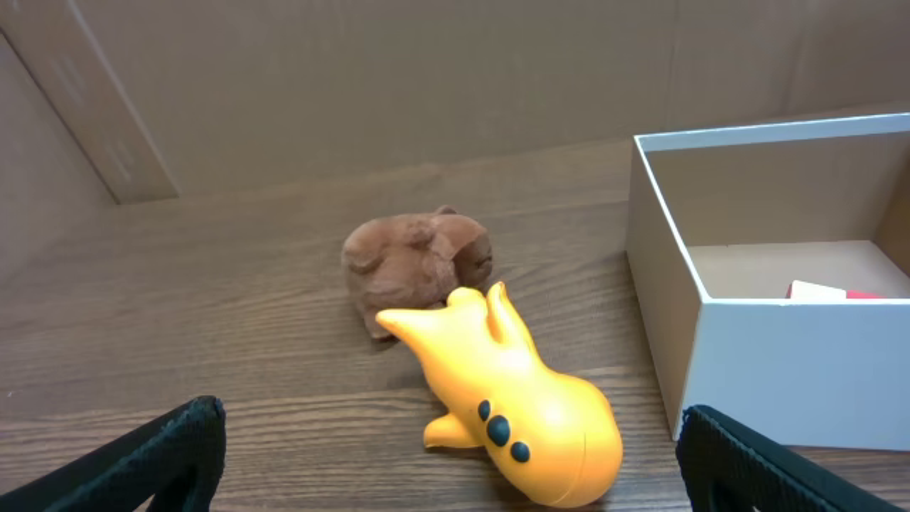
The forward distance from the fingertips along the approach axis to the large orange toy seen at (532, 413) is 8.3 centimeters.
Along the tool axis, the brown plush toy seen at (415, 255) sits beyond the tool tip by 22.3 centimeters.
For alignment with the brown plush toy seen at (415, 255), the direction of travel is left.
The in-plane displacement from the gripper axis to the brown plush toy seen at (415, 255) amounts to 2.8 centimeters to the left and 7.0 centimeters down.
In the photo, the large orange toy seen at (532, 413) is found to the right of the gripper.
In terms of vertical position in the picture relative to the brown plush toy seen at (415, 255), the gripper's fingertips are further down.
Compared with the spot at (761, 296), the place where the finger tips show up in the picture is lower.
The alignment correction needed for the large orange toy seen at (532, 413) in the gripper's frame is 3.4 centimeters to the right and 7.9 centimeters down.
